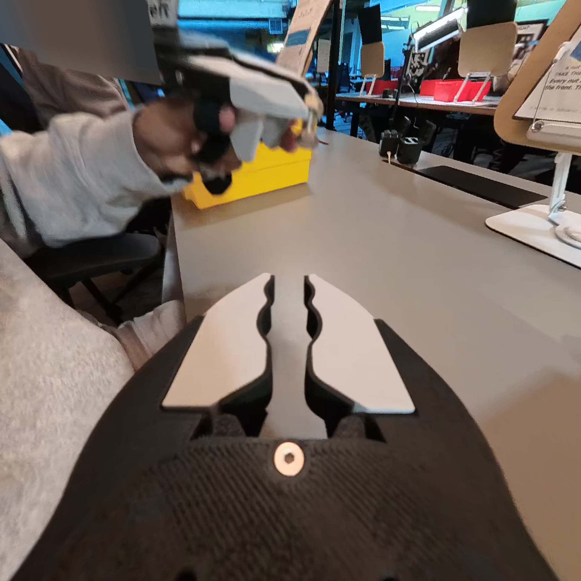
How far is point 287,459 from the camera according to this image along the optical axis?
2.09 inches

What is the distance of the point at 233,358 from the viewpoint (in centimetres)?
7.8

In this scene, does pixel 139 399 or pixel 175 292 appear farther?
pixel 175 292

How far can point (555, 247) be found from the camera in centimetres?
34.4

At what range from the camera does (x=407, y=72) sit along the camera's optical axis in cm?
273.8

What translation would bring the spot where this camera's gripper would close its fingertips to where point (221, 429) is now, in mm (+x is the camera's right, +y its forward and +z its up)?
(-16, -87, -40)

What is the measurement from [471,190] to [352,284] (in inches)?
16.73

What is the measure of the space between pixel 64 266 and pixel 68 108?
79.4 centimetres

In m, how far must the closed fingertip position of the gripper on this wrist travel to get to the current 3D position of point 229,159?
0.162

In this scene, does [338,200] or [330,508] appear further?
[338,200]

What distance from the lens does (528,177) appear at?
5.679 ft

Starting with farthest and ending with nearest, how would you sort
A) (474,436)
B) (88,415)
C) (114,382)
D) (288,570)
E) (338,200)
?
(338,200) → (114,382) → (88,415) → (474,436) → (288,570)

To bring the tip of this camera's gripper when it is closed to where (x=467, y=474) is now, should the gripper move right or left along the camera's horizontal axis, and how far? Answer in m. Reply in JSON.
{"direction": "right", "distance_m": 0.038}

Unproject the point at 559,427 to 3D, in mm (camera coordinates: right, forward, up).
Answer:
(198, 179, -101)

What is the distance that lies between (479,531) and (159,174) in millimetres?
319

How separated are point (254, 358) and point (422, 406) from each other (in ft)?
0.162

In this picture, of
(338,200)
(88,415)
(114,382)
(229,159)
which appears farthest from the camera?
(338,200)

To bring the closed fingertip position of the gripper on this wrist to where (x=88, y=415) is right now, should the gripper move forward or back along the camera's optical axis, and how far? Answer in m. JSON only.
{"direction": "forward", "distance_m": 0.032}

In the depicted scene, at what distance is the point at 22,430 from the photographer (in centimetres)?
15.4

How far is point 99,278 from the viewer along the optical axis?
4.809ft

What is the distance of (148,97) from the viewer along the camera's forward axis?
88.6cm

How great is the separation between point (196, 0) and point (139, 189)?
7.037 metres

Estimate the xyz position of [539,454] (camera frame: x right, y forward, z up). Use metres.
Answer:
(0.171, 0.167, -0.113)

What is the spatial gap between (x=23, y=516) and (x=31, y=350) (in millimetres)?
133

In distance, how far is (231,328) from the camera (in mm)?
90

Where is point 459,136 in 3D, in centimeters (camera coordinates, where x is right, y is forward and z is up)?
(122.6, 177.1, 112.0)

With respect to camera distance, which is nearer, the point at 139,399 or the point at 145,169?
the point at 139,399
